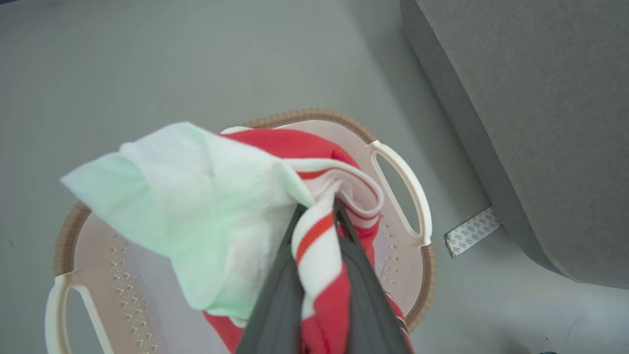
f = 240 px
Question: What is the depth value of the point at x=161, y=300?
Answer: About 264 millimetres

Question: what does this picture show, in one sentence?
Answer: it shows a gripper holding some red, white and mint cloth over a laundry-style basket on a grey floor.

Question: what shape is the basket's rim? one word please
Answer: round

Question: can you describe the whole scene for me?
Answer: a dark gripper is holding fabric above a pale basket with a tan rim and white handles. some of the cloth is red with white striped trim, and there's a pale mint green piece too. the basket sits on a grey floor, with a big grey block-like object off to the right.

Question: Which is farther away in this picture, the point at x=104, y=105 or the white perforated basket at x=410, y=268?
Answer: The point at x=104, y=105

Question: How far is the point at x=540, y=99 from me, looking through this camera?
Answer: About 262 millimetres

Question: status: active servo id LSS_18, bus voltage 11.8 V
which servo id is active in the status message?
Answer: the active servo id is LSS_18.

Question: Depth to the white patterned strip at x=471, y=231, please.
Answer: About 431 millimetres

